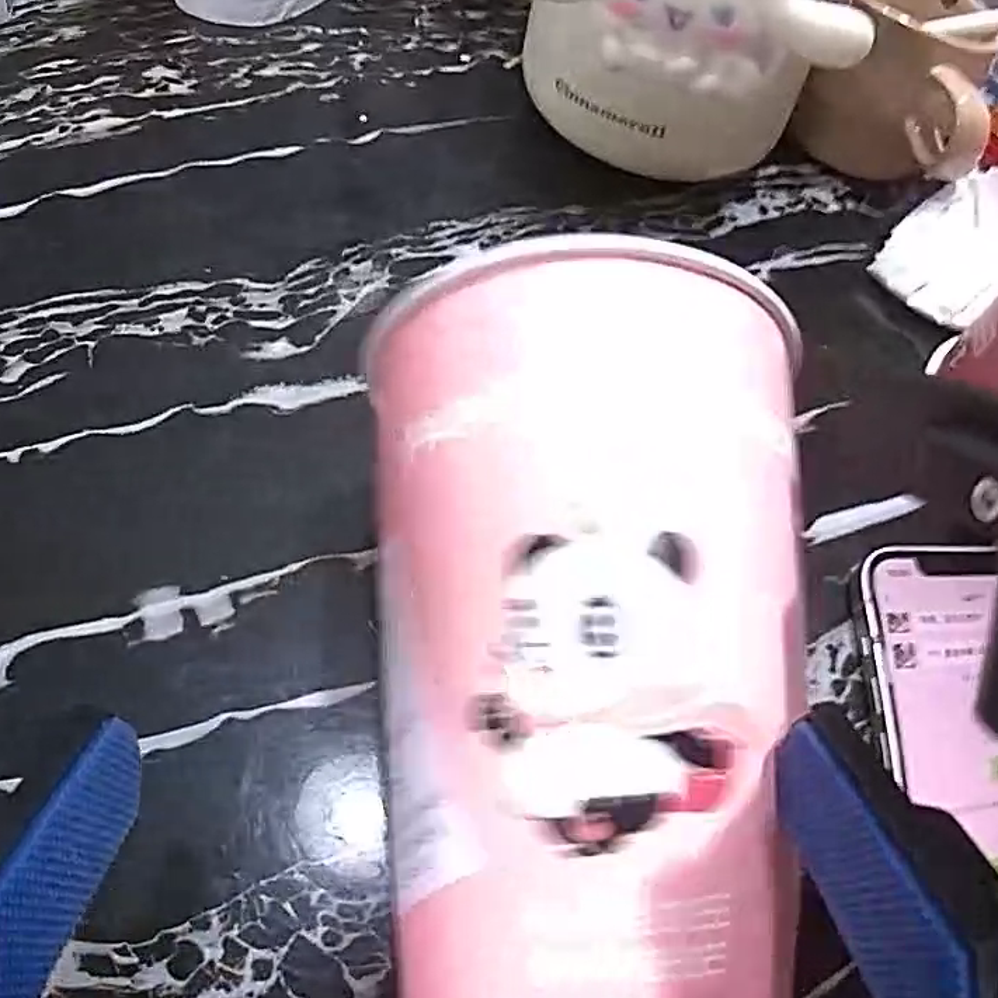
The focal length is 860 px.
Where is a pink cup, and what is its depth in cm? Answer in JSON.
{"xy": [591, 626], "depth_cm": 12.3}
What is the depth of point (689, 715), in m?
0.118
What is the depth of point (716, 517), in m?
0.131
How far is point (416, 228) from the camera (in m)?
0.268
